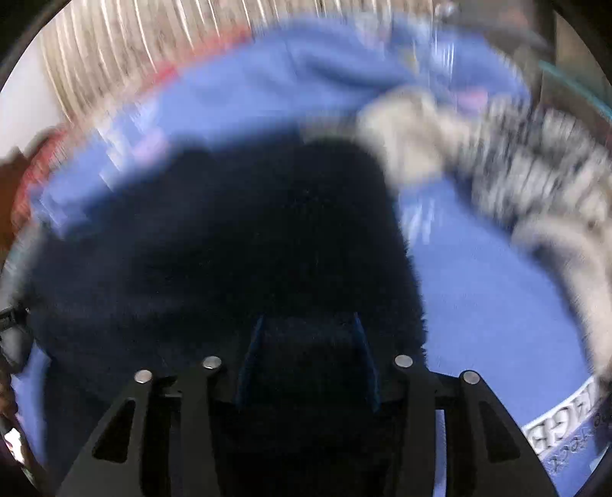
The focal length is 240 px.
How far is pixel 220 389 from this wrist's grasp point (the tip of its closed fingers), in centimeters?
7.0

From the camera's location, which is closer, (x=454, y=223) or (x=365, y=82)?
(x=454, y=223)

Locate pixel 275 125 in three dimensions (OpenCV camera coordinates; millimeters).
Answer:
(-43, -185, 282)

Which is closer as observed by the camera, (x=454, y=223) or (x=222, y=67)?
(x=454, y=223)

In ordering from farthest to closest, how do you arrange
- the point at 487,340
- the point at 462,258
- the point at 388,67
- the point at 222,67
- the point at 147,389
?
1. the point at 222,67
2. the point at 388,67
3. the point at 462,258
4. the point at 487,340
5. the point at 147,389

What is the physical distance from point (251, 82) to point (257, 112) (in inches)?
2.57

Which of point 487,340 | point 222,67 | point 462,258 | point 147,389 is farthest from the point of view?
point 222,67

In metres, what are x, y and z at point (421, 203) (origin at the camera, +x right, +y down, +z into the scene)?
(0.107, -0.052, 0.196)

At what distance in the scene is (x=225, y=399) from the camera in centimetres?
6.1

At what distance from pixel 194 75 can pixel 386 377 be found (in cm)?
51.7

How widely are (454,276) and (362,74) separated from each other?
28.3 centimetres

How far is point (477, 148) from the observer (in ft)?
0.52

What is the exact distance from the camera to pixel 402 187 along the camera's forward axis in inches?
8.22

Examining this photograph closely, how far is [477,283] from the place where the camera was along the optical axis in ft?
0.47

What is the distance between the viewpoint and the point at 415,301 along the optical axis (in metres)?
0.15

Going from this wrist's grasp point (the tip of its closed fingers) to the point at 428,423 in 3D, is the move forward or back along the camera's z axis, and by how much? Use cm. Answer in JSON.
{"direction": "back", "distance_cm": 8.3}

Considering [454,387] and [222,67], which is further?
[222,67]

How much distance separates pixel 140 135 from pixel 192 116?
13.8 centimetres

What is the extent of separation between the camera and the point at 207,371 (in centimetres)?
7.0

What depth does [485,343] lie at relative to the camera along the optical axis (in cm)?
11.8

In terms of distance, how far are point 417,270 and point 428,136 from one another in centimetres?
15.6

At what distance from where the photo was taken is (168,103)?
312 mm

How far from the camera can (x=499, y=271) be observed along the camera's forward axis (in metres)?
0.14

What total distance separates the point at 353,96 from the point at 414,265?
259 mm

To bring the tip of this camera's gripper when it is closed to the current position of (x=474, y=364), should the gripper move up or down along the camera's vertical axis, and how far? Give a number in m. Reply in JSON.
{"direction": "down", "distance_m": 0.032}

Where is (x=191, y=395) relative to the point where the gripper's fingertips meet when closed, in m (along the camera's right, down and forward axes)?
(-0.037, 0.006, -0.072)

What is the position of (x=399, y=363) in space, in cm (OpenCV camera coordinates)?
(3.3, 3.7, 7.4)
